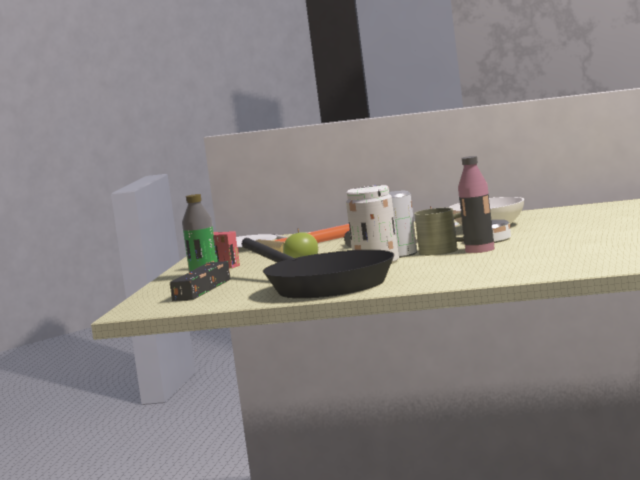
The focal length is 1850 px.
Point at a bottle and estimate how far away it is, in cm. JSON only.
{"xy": [475, 208], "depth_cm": 347.5}
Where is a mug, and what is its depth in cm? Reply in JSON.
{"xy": [436, 231], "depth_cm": 351.9}
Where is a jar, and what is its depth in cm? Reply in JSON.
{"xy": [372, 219], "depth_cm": 346.2}
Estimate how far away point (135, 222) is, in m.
5.761
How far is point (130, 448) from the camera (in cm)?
532.8
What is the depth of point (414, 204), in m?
4.151
